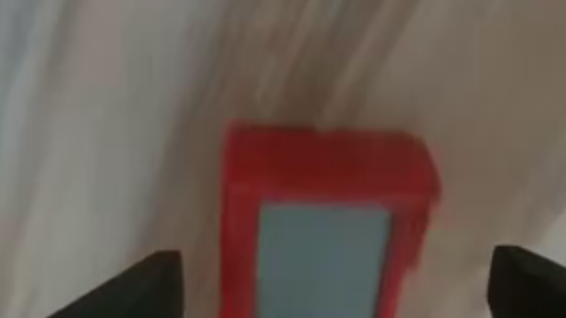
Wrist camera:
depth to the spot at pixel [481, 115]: 0.113 metres
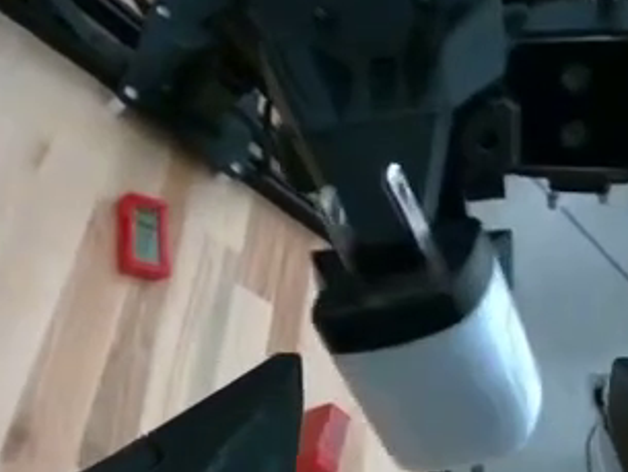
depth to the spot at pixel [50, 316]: 0.456 metres
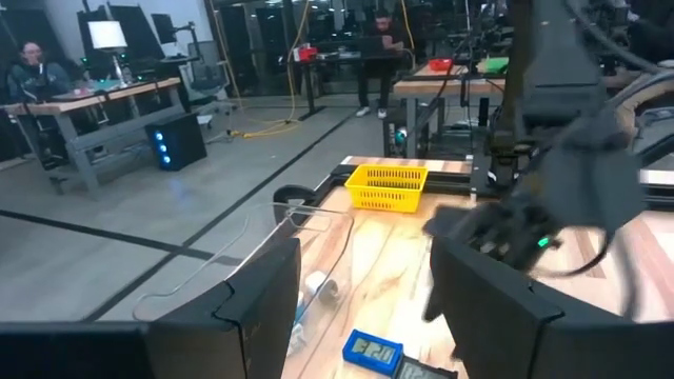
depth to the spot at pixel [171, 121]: 3.516 metres
